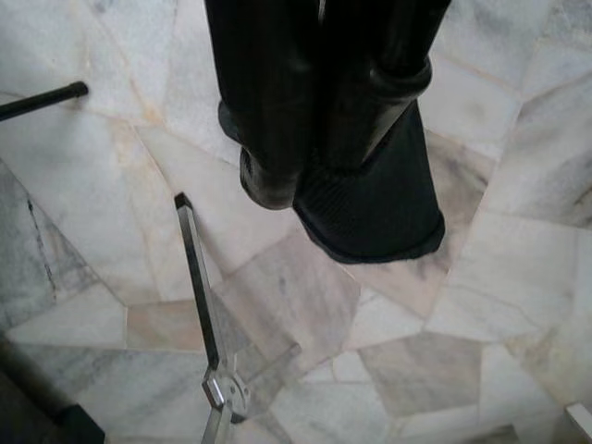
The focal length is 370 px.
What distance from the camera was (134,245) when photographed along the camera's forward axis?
699 millimetres

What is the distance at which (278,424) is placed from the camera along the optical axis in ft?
2.845

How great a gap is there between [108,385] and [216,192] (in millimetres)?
518

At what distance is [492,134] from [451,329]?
410mm

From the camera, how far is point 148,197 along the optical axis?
67.1 cm

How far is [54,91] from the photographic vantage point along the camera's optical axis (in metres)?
0.556

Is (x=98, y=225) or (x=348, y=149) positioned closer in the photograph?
(x=348, y=149)

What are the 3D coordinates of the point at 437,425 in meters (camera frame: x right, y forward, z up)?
(0.343, 0.883, -0.484)

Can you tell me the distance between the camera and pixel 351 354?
2.648ft

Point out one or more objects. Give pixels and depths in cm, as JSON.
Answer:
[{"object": "marble floor", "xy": [388, 362], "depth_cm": 81.7}]

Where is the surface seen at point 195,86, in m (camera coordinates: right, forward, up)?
(-0.166, 0.614, 0.231)

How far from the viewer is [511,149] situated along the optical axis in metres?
0.658

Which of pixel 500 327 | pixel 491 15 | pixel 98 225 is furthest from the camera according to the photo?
pixel 500 327

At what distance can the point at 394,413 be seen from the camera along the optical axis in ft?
2.842

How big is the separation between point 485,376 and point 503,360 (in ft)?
0.186

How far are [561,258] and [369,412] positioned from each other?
1.755 ft

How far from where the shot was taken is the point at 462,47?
1.967 feet
